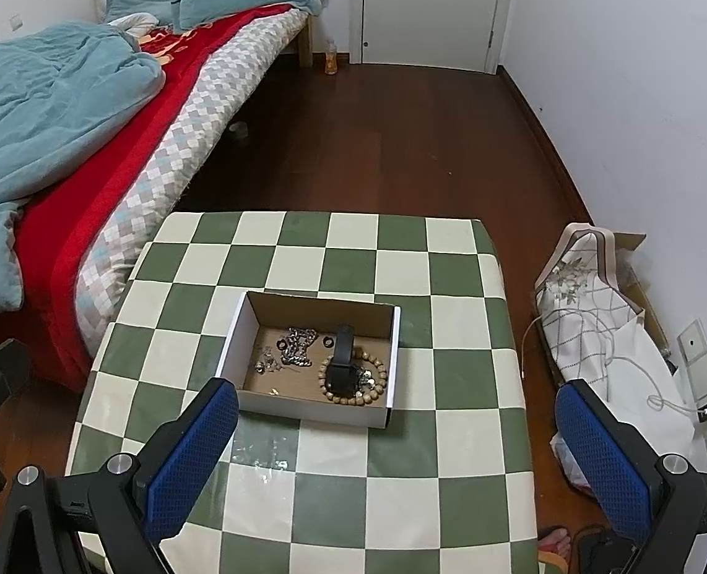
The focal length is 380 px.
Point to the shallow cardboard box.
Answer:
(387, 347)

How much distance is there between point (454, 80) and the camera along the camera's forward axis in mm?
2015

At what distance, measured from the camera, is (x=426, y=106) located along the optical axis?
69.69 inches

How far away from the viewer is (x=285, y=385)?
442 millimetres

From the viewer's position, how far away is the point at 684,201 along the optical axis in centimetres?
65.0

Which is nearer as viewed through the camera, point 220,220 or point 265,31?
point 220,220

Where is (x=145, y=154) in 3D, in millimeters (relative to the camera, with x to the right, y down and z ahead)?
(-461, -279, 709)

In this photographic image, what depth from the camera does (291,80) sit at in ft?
6.548

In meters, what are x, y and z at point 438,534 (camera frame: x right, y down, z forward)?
(0.080, 0.260, 0.331)

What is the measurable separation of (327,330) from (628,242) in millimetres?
785

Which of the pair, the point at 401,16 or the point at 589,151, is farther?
the point at 401,16

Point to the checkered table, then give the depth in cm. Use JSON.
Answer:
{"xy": [337, 502], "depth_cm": 35.8}

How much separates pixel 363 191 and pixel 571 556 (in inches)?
51.07

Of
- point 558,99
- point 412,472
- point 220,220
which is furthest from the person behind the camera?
point 558,99

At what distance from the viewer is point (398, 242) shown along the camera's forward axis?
57.6 centimetres

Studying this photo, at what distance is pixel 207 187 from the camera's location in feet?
4.571

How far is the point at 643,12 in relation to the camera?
25.47 inches

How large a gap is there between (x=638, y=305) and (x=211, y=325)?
97.4cm

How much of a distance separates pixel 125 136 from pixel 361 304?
2.408ft
